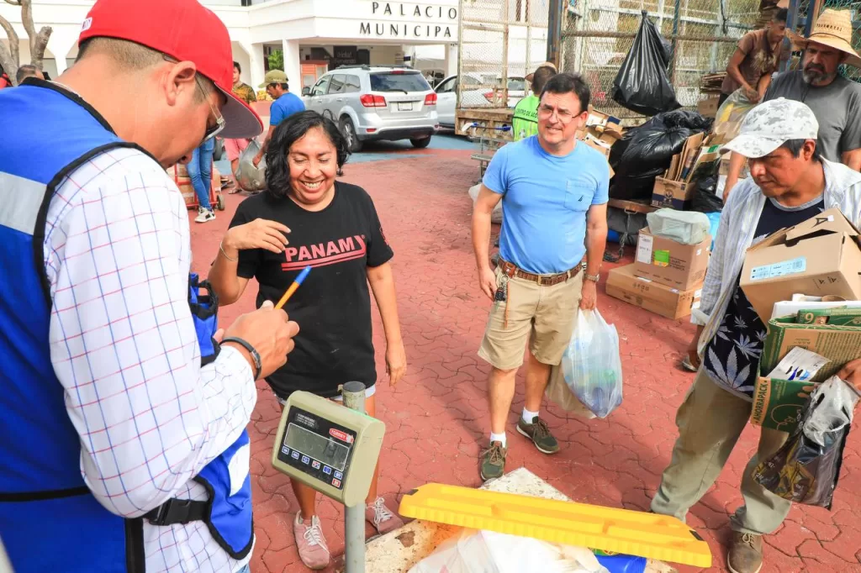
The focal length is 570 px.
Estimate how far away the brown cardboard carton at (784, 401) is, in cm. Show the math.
Edges: (756, 379), (815, 388)
Real size ≈ 20.5 cm
Apparent size = √((815 - 756)² + (388 - 379)²) = 60 px
Distance from the camera = focal length × real size / apparent size = 570 × 20.5 / 60 = 194.8 cm
